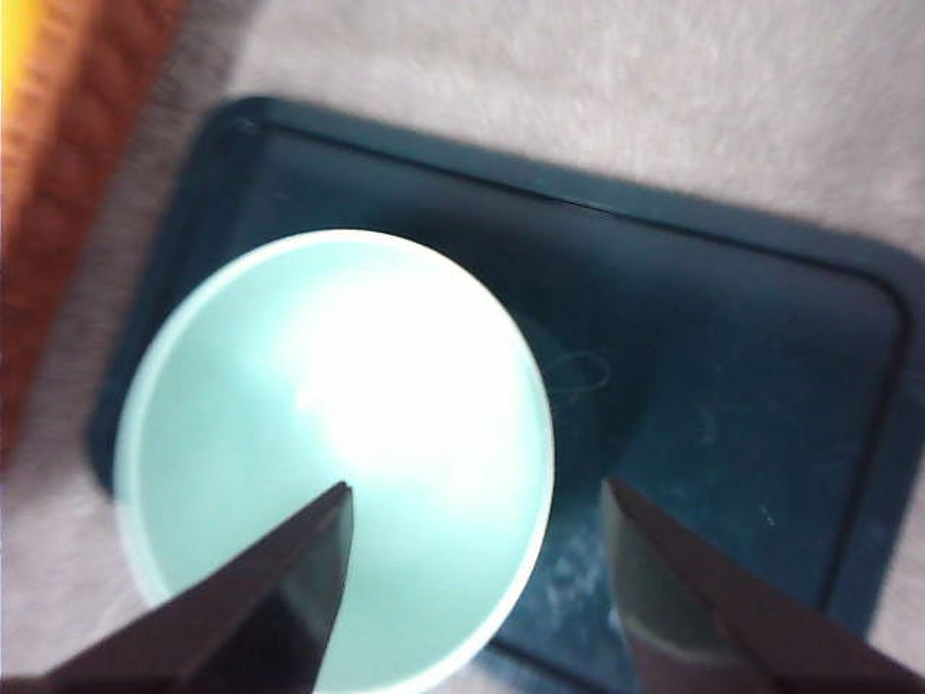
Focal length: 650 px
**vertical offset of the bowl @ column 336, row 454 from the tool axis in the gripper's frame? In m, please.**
Move the gripper 0.044m down.

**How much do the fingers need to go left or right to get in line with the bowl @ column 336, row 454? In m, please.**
Looks like 0.048m left.

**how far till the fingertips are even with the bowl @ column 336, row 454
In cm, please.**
Around 9.0cm to go.

